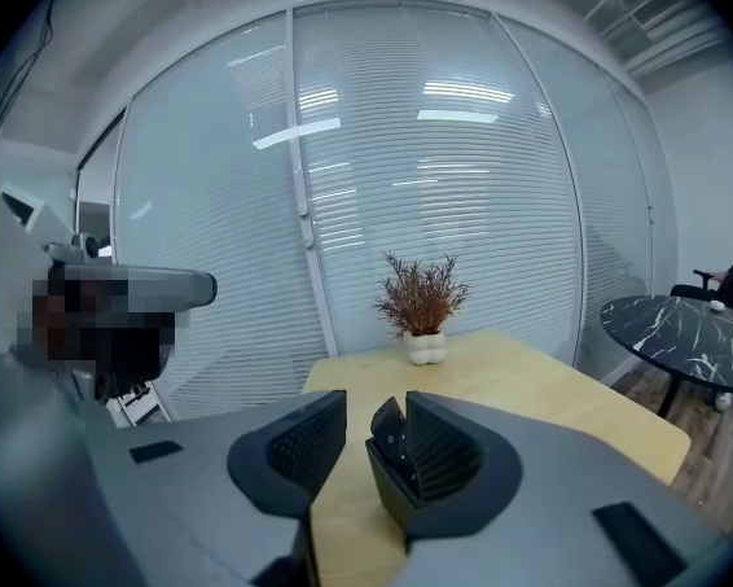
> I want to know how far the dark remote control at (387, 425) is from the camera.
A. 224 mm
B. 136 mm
B. 136 mm
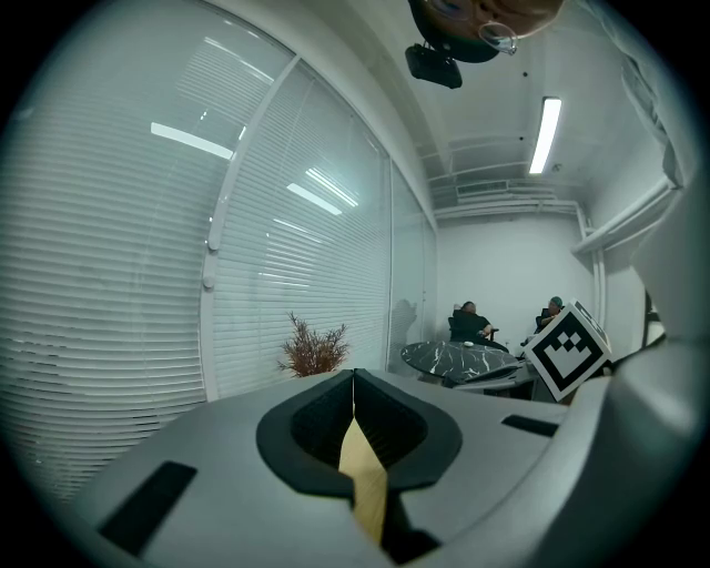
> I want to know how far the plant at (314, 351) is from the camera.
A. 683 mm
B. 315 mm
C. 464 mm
C. 464 mm
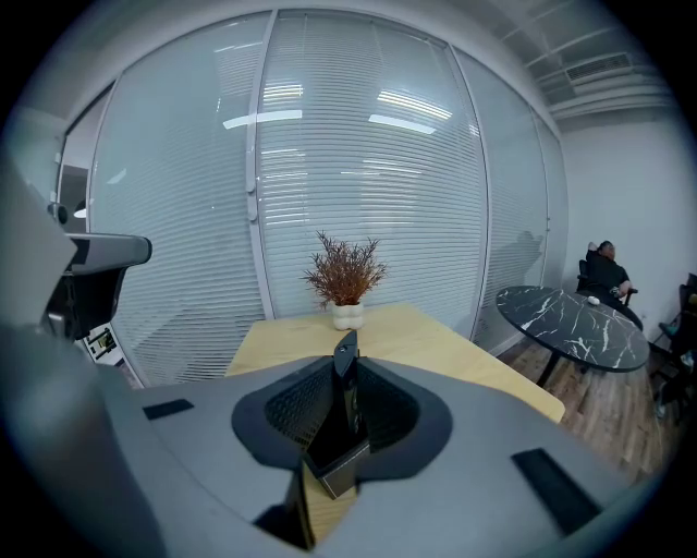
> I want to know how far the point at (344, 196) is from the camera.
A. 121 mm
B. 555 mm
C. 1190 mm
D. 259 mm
B. 555 mm
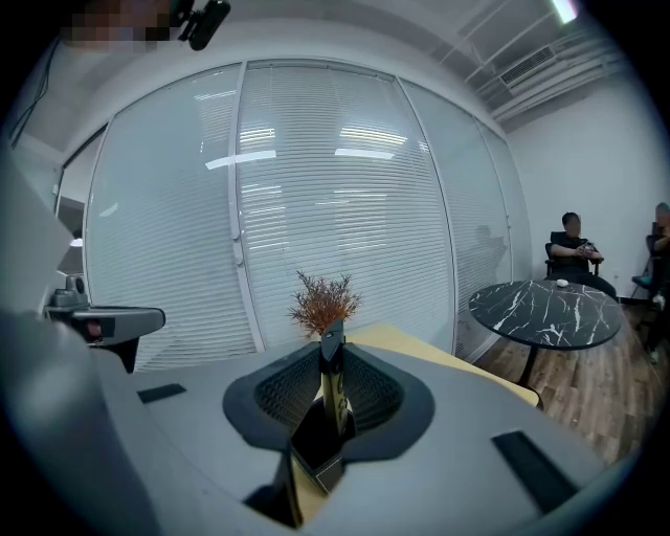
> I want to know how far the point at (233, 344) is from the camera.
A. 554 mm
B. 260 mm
A. 554 mm
